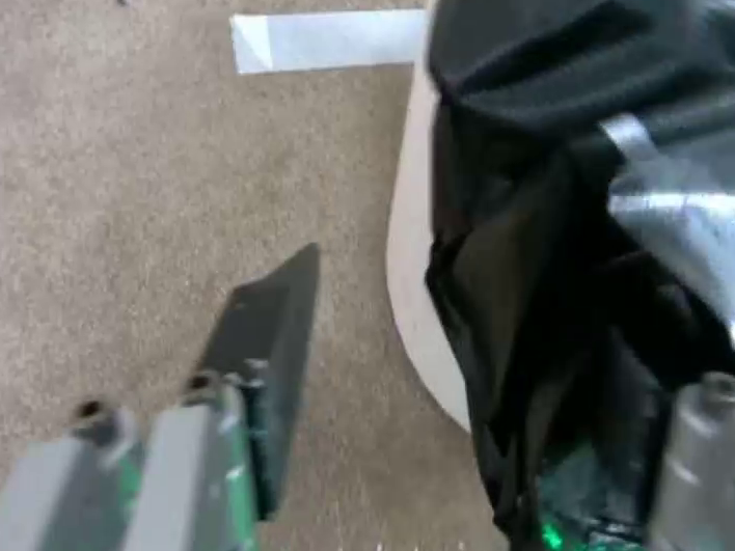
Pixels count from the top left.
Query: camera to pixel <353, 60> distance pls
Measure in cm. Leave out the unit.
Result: 44.0
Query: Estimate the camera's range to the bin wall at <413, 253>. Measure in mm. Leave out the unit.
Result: 308
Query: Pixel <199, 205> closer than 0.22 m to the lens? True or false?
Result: False
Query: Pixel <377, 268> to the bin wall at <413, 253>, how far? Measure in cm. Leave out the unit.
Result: 7.0
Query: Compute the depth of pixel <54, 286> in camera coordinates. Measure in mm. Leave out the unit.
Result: 333
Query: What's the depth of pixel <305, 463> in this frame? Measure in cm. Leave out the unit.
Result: 32.1
